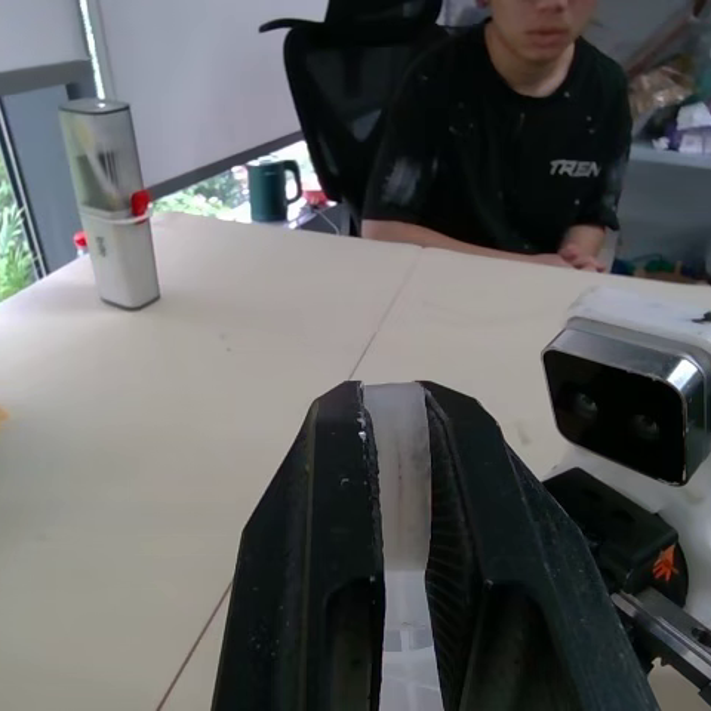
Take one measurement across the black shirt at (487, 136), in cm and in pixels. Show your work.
Physical size ≈ 40.4 cm
Endpoints: (388, 123), (627, 156)
Size in pixels = sqrt((627 - 388)^2 + (156 - 123)^2) = 241 px
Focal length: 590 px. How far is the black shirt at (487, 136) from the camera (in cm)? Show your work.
Distance from the camera = focal length * physical size / size in pixels = 590 * 40.4 / 241 = 98.9 cm
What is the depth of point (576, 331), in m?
0.16
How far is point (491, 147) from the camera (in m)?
0.90
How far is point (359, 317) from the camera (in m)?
0.57
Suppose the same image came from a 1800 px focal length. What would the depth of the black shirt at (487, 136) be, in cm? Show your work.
Distance from the camera = focal length * physical size / size in pixels = 1800 * 40.4 / 241 = 301.7 cm
